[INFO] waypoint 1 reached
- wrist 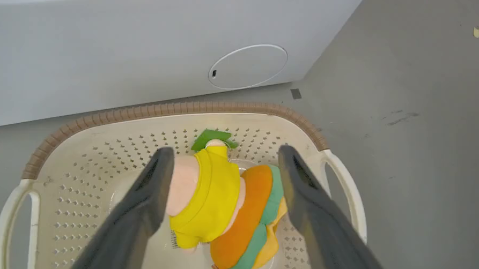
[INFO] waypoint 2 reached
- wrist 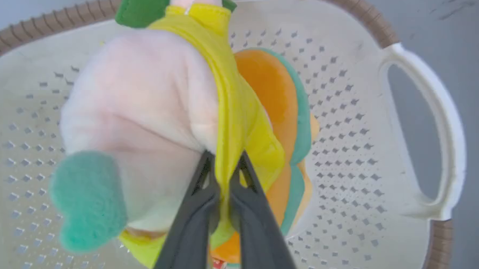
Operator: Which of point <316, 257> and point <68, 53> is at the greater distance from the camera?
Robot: Point <316, 257>
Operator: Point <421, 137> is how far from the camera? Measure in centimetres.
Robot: 35.2 centimeters
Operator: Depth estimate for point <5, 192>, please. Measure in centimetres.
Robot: 17.6 centimeters
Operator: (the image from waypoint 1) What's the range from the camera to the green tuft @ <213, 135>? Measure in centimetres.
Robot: 32.7 centimeters
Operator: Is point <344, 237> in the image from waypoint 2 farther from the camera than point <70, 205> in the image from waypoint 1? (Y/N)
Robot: N
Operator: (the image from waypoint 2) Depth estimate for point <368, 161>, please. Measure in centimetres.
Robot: 22.3 centimeters
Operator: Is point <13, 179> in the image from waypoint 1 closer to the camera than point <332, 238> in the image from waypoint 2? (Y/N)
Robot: N
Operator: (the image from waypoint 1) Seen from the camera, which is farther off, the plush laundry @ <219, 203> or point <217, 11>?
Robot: The plush laundry @ <219, 203>
